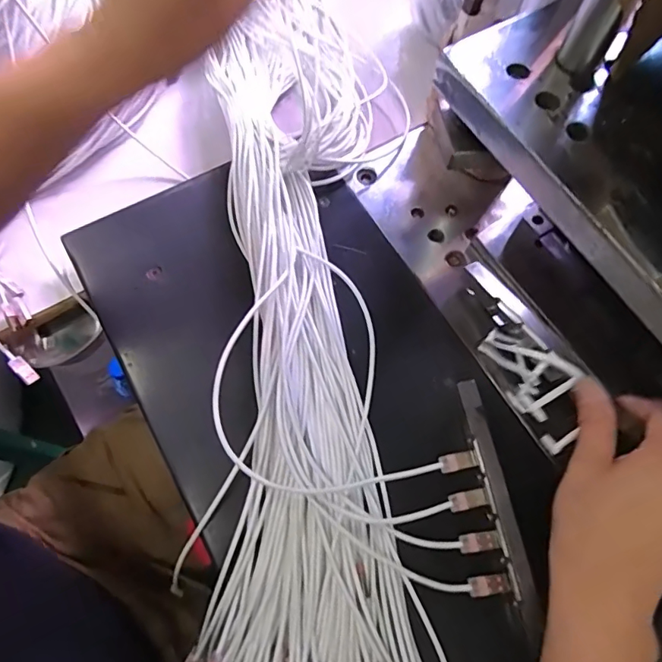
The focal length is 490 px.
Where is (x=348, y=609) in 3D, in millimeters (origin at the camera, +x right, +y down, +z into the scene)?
(12, 187, 328)

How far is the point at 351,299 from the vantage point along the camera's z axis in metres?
0.435

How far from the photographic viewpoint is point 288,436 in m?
0.359

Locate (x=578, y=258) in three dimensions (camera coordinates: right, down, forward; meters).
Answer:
(0.199, -0.058, 0.395)

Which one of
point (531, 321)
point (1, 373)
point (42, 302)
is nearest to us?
point (531, 321)

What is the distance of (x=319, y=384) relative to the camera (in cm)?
38.6

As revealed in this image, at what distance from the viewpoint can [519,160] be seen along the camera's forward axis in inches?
10.55

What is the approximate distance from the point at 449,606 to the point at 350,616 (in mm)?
70

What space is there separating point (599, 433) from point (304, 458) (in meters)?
0.198

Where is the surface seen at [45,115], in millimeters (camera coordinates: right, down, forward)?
(-172, -130, 296)

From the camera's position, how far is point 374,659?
0.318m

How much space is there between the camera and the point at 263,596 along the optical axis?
0.337 metres

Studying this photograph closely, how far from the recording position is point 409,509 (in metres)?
0.354

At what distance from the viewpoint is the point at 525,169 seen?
0.874 feet

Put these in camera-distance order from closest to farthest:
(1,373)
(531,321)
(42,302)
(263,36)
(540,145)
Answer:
(540,145) → (531,321) → (42,302) → (263,36) → (1,373)

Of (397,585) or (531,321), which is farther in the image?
(531,321)

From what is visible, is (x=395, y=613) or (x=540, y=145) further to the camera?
(x=395, y=613)

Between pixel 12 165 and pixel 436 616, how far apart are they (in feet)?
1.342

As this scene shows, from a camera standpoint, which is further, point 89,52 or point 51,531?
point 51,531

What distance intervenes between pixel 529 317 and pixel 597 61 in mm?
199

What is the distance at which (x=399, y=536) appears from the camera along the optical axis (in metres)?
0.348

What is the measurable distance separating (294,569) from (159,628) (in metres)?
0.184

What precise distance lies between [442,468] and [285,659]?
166mm
